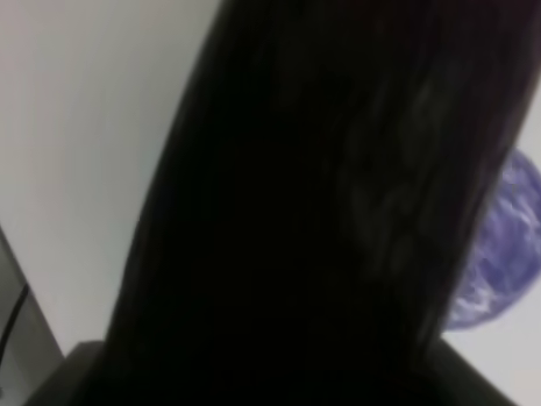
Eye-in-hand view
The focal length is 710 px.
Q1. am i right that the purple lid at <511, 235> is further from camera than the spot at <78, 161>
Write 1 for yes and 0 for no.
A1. 0

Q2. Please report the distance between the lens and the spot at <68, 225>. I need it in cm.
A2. 32.2 cm

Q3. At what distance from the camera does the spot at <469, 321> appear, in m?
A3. 0.220 m

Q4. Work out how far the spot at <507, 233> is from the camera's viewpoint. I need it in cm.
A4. 21.4 cm

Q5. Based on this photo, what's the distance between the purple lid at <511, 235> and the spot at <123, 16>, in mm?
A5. 183 mm

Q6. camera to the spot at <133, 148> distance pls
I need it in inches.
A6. 12.4 in

